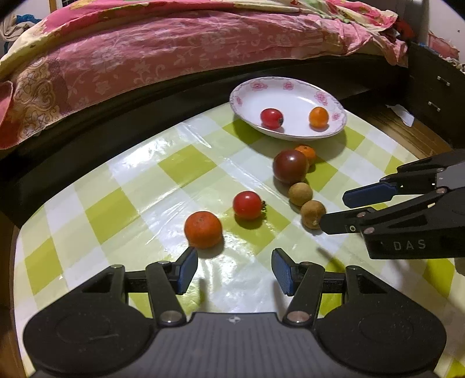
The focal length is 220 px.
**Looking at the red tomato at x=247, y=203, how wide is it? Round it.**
3 cm

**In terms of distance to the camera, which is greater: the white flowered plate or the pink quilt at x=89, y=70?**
The white flowered plate

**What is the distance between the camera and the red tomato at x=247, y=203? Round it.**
21 cm

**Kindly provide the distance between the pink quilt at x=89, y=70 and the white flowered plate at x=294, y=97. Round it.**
34 cm

